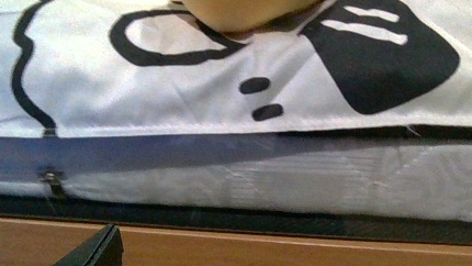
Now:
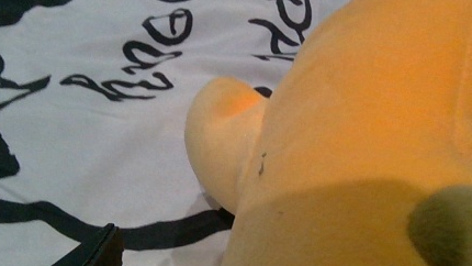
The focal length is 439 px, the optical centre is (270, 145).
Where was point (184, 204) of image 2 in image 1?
out of view
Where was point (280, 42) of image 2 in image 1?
out of view
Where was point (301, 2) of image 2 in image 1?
out of view
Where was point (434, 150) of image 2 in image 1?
out of view
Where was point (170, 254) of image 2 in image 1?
out of view
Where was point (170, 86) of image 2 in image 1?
out of view
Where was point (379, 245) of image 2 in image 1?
out of view
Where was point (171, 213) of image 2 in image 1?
out of view
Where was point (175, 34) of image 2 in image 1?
out of view
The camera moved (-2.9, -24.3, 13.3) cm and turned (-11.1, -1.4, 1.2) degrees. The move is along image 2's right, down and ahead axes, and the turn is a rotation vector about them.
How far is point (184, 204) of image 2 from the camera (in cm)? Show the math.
In image 1: out of view, so can't triangulate
Depth by eye ≈ 20.6 cm
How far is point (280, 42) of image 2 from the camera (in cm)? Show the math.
In image 1: out of view, so can't triangulate
Depth by eye ≈ 32.8 cm
